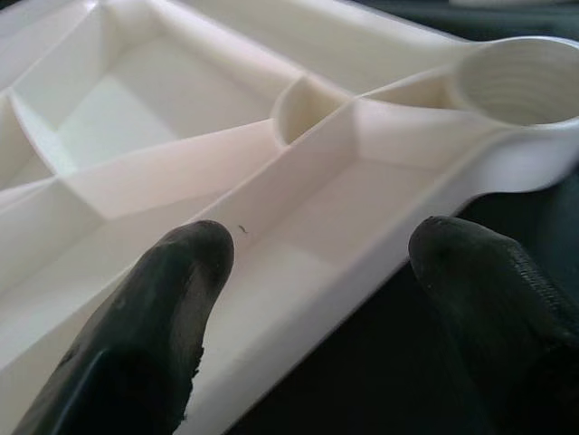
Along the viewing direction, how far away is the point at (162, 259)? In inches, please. 2.8 in
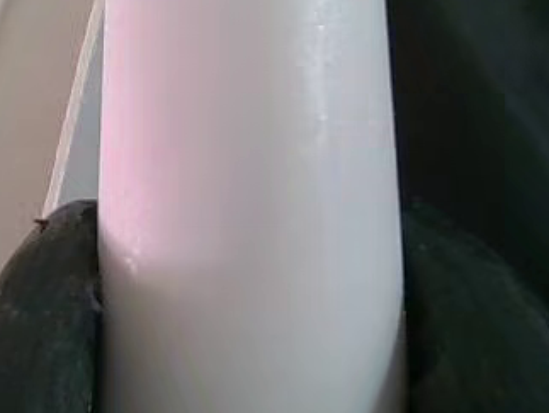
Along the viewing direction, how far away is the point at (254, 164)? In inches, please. 2.8 in
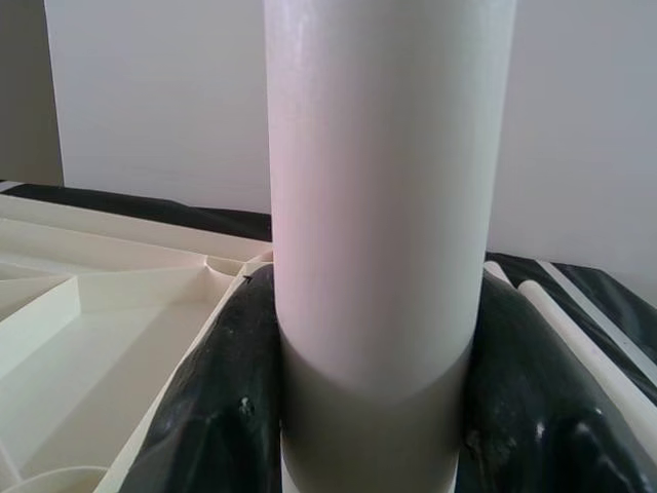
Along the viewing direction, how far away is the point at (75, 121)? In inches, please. 19.6 in
